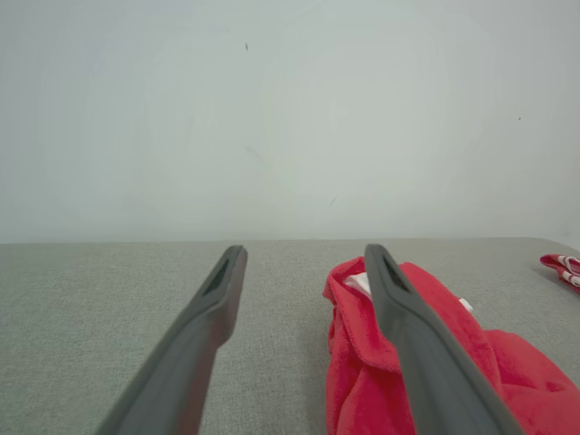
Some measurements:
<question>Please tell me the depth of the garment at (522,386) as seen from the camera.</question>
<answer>approx. 17.2 centimeters</answer>
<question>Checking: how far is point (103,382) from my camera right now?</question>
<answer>approx. 19.8 centimeters</answer>
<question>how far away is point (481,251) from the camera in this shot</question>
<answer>approx. 45.9 centimeters</answer>
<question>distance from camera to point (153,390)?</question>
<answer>approx. 5.7 centimeters</answer>
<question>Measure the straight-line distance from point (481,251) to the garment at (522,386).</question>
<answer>approx. 33.3 centimeters</answer>
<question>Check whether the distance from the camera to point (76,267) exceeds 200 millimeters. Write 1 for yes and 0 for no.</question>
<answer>1</answer>
